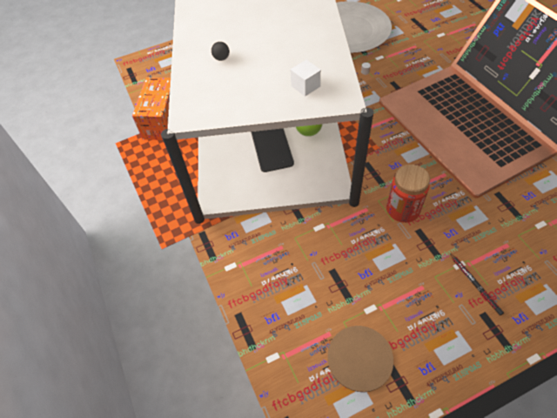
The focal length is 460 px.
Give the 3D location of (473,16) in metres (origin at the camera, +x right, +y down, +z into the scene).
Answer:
(0.519, -0.510, 1.214)

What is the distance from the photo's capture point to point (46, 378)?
2.764 feet

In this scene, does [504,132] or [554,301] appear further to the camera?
[504,132]

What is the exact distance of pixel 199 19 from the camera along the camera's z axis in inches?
33.80

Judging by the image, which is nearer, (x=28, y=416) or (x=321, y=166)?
(x=28, y=416)

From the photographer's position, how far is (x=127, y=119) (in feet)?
6.520

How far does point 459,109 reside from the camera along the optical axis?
1012 mm

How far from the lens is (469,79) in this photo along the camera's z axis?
41.84 inches

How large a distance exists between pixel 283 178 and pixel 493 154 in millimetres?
432

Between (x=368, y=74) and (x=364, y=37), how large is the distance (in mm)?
141

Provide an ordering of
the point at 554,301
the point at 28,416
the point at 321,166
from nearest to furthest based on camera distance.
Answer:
the point at 28,416 < the point at 554,301 < the point at 321,166

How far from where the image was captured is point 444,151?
949mm

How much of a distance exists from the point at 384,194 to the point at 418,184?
124 mm

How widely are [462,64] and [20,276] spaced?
1.075m

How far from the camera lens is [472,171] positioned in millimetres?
915

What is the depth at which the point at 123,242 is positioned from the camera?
1639 mm

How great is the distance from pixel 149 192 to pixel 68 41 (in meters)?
1.798

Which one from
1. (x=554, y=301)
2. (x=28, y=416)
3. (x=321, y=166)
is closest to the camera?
(x=28, y=416)

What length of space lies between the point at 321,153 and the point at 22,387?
68.3 cm

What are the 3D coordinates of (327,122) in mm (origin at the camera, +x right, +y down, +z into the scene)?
(76, -135, 711)

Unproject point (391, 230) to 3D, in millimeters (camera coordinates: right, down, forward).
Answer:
(213, 40, 865)

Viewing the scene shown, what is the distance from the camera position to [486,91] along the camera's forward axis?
1.033 m

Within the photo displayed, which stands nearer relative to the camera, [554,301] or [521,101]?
[554,301]
